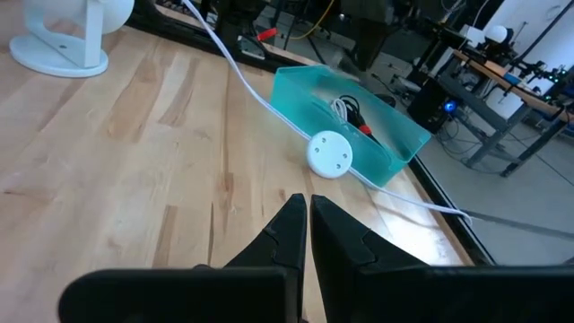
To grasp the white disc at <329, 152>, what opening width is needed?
Roughly 6.7 centimeters.
